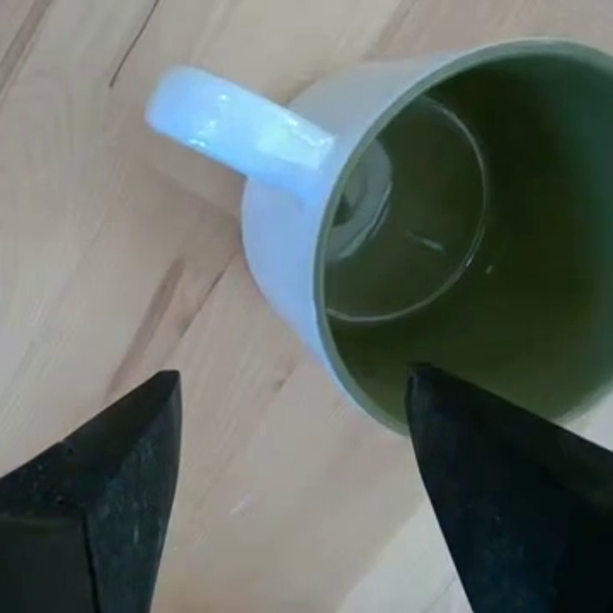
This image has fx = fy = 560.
Before I do anything, I need to know how wide the handle is. A rough figure will do.
It measures about 16 mm.
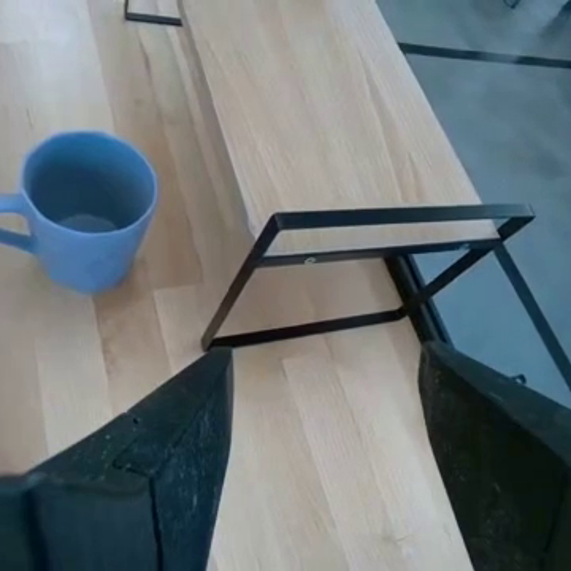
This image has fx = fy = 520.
Before I do anything, I need to know how wide the mug at pixel column 86, row 197 is. A rough figure will do.
It measures about 88 mm.
